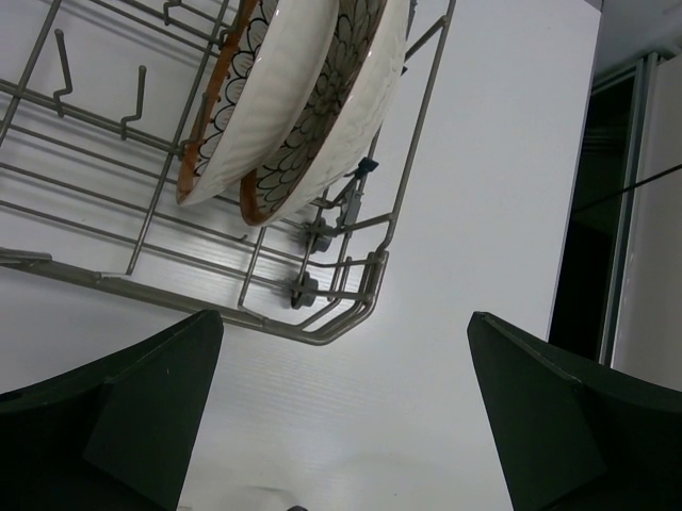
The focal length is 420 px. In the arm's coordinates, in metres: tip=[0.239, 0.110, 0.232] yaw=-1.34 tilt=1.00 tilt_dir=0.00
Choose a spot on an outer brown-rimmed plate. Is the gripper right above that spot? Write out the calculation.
Outer brown-rimmed plate: pixel (352, 106)
Spot straight below the gripper: (254, 311)
Gap right in the image ~ 0.017 m
Gap up in the image ~ 0.097 m
Image right, in the arm's axes = (cos(yaw), sin(yaw)) = (cos(-1.34), sin(-1.34)) = (0.229, -0.973)
Image up, in the arm's axes = (-sin(yaw), cos(yaw)) = (0.973, 0.229)
Move = gap right * image right + gap up * image up = 0.017 * (0.229, -0.973) + 0.097 * (0.973, 0.229) = (0.098, 0.006) m
Target = tip + move = (0.239, 0.110) + (0.098, 0.006) = (0.337, 0.116) m
Distance to move = sqrt(0.098**2 + 0.006**2) = 0.098 m
Lined up (within 0.02 m)? 0.098 >= 0.02, so no
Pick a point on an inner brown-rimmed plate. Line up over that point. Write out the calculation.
Inner brown-rimmed plate: pixel (250, 117)
Spot straight below the gripper: (254, 311)
Gap right in the image ~ -0.028 m
Gap up in the image ~ 0.092 m
Image right, in the arm's axes = (cos(yaw), sin(yaw)) = (cos(-1.34), sin(-1.34)) = (0.229, -0.973)
Image up, in the arm's axes = (-sin(yaw), cos(yaw)) = (0.973, 0.229)
Move = gap right * image right + gap up * image up = -0.028 * (0.229, -0.973) + 0.092 * (0.973, 0.229) = (0.083, 0.048) m
Target = tip + move = (0.239, 0.110) + (0.083, 0.048) = (0.322, 0.158) m
Distance to move = sqrt(0.083**2 + 0.048**2) = 0.096 m
Lined up before moving (within 0.02 m)? 0.096 >= 0.02, so no
